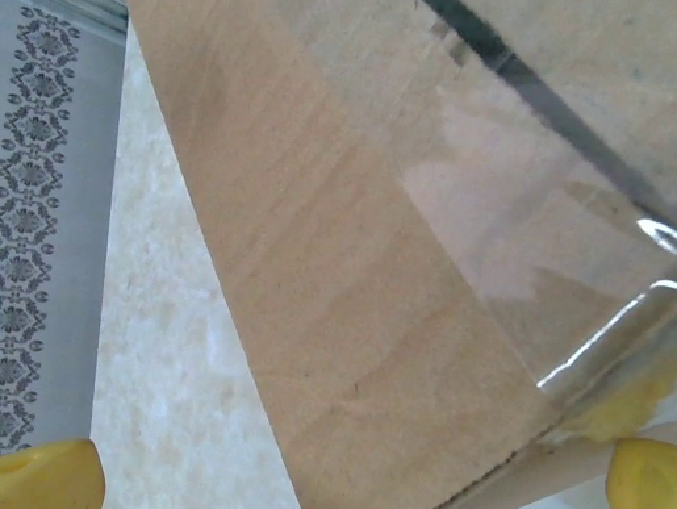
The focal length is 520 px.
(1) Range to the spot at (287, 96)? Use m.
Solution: 0.106 m
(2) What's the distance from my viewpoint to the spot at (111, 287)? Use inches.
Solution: 23.2 in
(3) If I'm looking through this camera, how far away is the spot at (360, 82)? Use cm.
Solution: 9.0 cm
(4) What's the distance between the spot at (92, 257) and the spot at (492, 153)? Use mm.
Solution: 705 mm
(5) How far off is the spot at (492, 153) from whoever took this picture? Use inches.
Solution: 2.8 in
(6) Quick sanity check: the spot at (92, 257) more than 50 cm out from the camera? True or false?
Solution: true
